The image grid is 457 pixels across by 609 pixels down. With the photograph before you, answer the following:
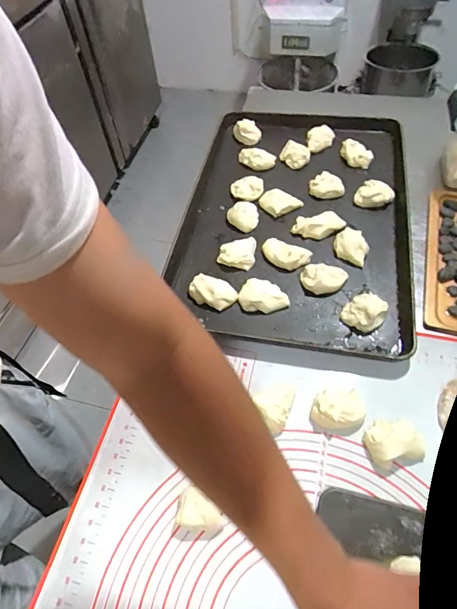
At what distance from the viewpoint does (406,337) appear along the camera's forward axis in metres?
0.627

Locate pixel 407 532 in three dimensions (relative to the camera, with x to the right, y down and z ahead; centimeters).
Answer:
(19.9, 25.4, 45.6)

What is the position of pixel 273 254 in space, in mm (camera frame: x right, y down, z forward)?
(79, -87, 720)

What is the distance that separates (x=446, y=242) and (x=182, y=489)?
0.604m

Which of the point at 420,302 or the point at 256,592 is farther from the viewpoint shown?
the point at 420,302

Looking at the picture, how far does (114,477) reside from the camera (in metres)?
0.527

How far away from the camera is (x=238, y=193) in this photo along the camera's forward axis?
0.841m

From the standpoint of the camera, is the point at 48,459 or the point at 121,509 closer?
the point at 121,509

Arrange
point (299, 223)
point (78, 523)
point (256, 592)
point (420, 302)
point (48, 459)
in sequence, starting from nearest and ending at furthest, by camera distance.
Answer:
1. point (256, 592)
2. point (78, 523)
3. point (48, 459)
4. point (420, 302)
5. point (299, 223)

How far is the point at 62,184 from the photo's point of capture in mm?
201

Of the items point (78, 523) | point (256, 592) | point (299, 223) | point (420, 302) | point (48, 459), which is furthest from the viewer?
point (299, 223)

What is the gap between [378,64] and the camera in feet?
7.355

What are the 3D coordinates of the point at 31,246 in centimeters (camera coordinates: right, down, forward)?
(-9.4, -2.8, 19.5)

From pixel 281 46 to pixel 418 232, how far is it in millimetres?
1928

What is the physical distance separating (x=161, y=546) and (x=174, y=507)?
43mm

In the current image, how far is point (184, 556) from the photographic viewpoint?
47.5 centimetres

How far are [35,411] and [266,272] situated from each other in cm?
41.7

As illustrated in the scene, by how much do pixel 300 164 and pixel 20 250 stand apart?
0.799 meters

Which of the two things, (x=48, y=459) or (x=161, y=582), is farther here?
(x=48, y=459)

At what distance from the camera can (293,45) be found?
2.103m

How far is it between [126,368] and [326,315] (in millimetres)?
453

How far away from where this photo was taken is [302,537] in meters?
0.305

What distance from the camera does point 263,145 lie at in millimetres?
897
